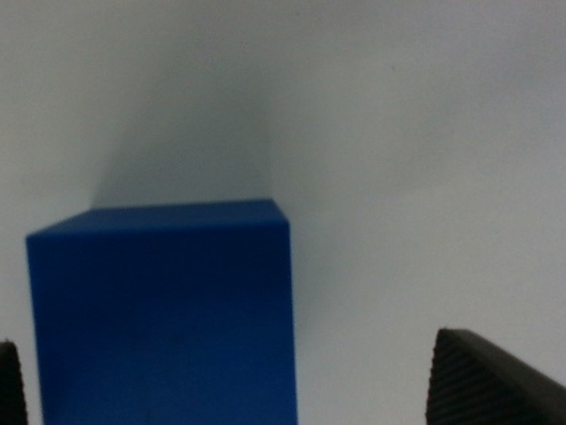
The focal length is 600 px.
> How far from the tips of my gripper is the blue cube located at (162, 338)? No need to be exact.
roughly 2 cm
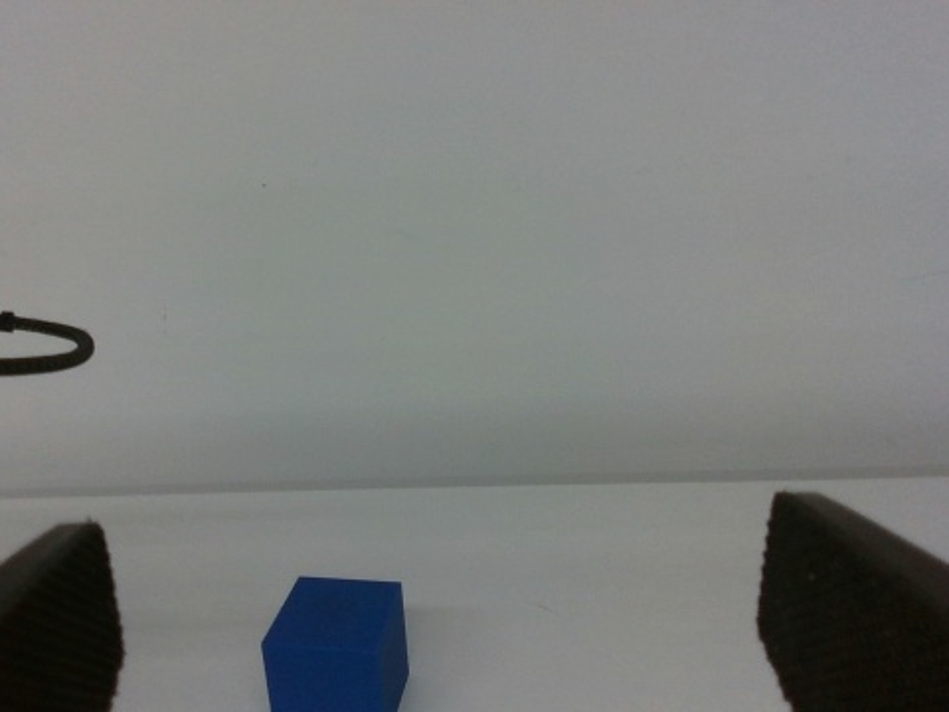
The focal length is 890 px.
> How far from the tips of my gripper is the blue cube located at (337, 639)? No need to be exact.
roughly 28 cm
